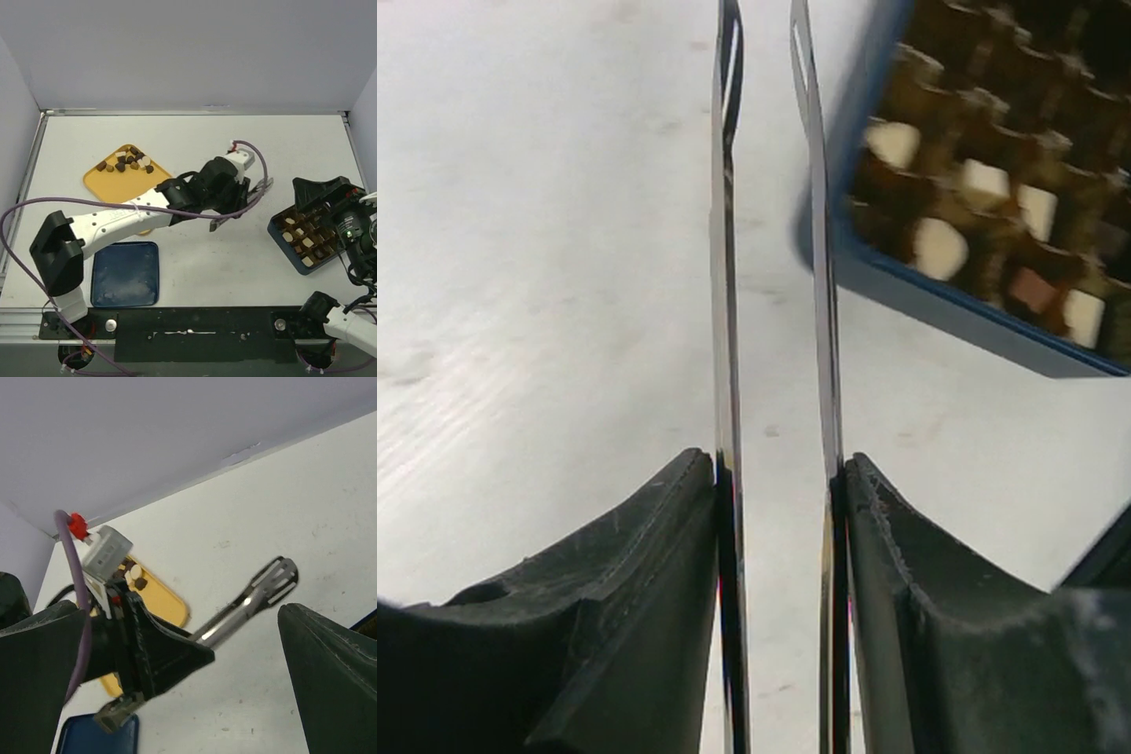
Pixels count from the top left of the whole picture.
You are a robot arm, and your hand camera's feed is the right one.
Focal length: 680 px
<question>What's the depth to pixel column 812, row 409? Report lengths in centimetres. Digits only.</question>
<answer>33.5</answer>
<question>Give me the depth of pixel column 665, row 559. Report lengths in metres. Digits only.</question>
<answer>0.094</answer>
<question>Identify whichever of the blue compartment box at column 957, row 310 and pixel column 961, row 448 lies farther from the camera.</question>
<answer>pixel column 961, row 448</answer>
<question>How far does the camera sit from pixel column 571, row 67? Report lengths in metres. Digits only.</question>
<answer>0.311</answer>
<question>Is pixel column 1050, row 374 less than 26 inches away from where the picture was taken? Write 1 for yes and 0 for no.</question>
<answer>1</answer>
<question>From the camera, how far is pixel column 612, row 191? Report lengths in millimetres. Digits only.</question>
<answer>314</answer>
